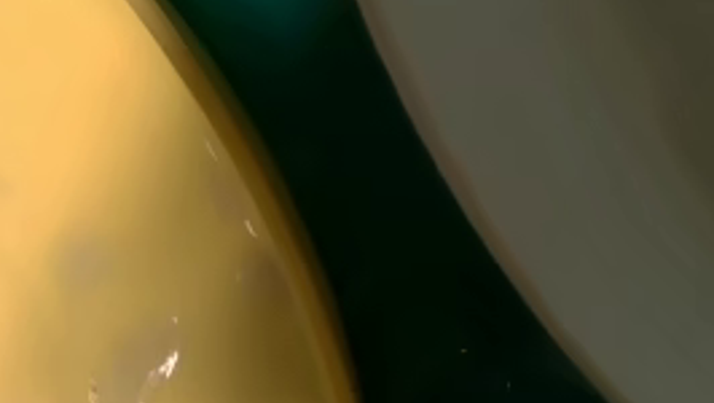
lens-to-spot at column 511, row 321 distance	0.090 m
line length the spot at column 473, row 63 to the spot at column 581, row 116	0.011 m
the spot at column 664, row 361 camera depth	0.085 m
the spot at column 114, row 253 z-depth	0.098 m
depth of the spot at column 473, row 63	0.080 m
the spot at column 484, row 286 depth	0.089 m
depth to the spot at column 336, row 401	0.094 m
